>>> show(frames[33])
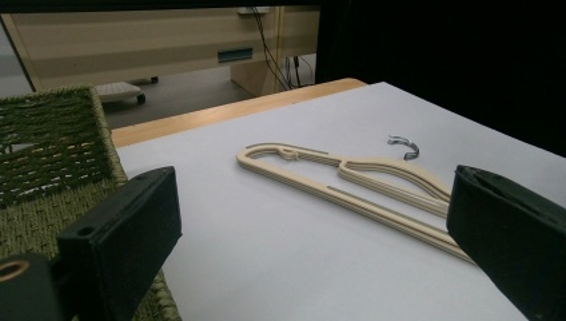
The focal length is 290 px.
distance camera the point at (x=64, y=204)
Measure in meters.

0.319m

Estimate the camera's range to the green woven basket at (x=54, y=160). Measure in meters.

0.320m

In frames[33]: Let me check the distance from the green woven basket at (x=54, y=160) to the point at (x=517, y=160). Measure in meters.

0.658m

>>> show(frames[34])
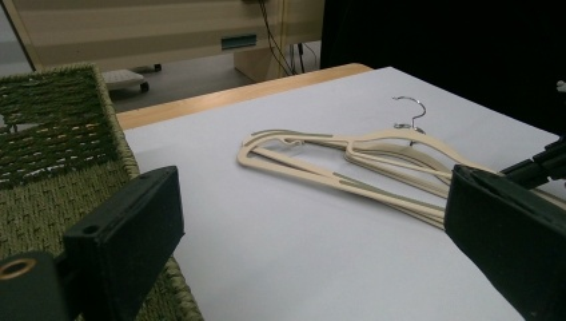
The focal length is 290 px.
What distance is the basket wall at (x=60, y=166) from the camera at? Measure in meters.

0.332m

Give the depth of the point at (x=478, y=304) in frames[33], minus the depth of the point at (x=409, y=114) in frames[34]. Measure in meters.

-0.255m

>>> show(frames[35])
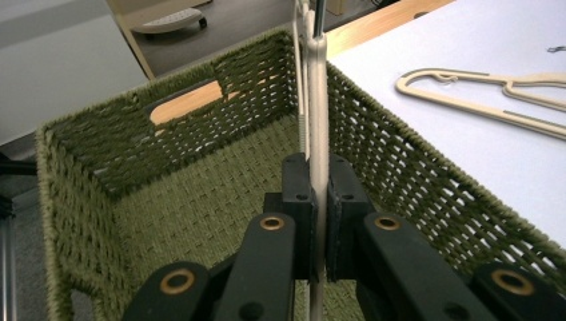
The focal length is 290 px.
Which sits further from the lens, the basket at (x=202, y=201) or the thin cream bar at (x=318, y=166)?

The basket

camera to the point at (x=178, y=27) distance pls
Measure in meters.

1.702m

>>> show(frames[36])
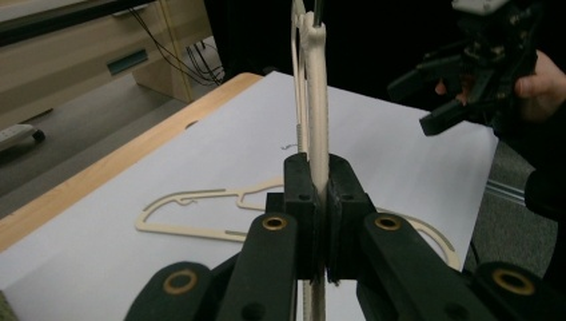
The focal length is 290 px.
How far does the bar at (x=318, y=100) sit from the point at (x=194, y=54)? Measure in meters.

2.060m

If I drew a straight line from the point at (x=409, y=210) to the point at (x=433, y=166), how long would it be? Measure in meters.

0.104m

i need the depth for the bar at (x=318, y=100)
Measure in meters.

0.086m

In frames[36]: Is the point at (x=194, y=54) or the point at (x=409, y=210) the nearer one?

The point at (x=409, y=210)

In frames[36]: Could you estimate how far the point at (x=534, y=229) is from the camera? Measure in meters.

1.058m

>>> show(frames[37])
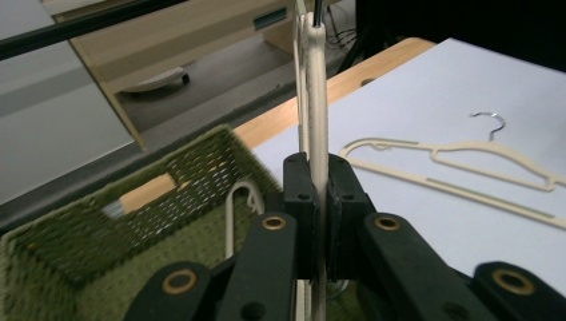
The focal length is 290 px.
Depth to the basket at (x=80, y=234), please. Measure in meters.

0.330m

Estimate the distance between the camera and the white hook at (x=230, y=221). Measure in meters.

0.402m

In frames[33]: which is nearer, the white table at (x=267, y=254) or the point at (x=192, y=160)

The white table at (x=267, y=254)

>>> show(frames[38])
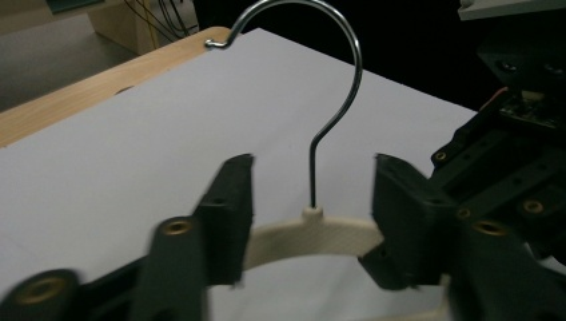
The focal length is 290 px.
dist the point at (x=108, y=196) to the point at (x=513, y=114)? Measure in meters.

0.298m

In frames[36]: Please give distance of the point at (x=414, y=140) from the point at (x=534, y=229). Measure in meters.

0.940m

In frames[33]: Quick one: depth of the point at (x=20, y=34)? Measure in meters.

1.073m

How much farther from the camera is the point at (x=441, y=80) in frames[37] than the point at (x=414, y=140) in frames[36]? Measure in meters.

0.085m

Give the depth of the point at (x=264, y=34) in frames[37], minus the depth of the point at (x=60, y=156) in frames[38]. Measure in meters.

1.899m

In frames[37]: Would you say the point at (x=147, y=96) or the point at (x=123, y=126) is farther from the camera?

The point at (x=147, y=96)

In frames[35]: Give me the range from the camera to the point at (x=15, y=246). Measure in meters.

1.076m

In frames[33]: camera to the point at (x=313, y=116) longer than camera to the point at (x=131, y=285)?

Yes

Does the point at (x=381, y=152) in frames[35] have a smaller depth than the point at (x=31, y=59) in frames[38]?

Yes

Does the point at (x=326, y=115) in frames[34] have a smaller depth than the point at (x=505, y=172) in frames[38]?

No

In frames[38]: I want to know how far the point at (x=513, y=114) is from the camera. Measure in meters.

0.140m

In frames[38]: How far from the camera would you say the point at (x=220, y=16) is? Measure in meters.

1.279m

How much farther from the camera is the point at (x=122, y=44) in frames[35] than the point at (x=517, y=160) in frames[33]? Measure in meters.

0.751m

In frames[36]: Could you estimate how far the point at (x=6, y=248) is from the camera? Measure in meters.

0.407m

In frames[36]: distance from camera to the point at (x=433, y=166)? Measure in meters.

0.450m

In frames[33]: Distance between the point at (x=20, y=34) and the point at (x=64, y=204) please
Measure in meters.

1.174m

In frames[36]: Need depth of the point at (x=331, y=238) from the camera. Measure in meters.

0.081m

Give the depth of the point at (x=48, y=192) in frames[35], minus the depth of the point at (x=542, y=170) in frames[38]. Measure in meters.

0.098m

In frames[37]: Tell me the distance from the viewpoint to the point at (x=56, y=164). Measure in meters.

1.309m

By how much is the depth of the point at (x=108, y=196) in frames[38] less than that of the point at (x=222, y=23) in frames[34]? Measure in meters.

1.217m

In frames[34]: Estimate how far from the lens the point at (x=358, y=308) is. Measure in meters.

0.239m

